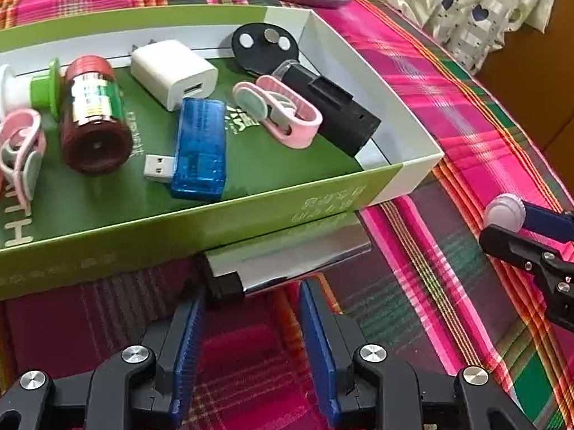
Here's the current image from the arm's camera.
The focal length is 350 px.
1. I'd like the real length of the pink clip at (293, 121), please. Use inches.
1.9 in.
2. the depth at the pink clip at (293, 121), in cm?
17.0 cm.
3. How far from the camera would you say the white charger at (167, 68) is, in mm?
168 mm.
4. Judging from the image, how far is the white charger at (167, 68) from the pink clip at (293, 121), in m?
0.071 m.
